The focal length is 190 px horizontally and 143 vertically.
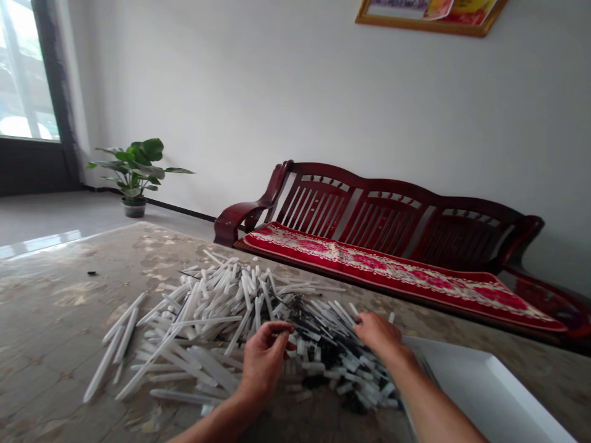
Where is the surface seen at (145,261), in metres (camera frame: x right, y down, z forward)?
(-0.425, 0.149, 0.552)

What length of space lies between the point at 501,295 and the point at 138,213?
2687 mm

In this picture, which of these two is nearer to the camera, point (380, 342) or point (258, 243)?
point (380, 342)

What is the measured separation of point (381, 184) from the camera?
4.408ft

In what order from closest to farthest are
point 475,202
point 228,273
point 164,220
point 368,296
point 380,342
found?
1. point 380,342
2. point 228,273
3. point 368,296
4. point 475,202
5. point 164,220

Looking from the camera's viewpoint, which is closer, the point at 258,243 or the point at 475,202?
the point at 258,243

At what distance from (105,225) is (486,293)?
2.91 meters

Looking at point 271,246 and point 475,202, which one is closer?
point 271,246

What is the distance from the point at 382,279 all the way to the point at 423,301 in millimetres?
196

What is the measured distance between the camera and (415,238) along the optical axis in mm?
1359

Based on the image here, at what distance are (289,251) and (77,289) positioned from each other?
0.72 meters

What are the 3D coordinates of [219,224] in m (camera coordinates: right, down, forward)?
(-0.378, 0.020, 0.960)

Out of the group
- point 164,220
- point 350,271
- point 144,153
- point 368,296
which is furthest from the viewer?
point 164,220

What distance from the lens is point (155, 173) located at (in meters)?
1.28

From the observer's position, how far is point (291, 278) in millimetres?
611

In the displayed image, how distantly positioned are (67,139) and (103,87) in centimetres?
68.3

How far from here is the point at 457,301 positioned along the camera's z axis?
3.089 ft

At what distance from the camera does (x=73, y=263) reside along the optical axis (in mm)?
493

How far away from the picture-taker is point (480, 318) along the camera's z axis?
2.786 ft

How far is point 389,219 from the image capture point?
136.2 centimetres

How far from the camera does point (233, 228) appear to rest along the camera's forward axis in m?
0.97

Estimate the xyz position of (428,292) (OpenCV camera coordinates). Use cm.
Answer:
(64.2, 45.5, 94.8)

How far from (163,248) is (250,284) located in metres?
0.36
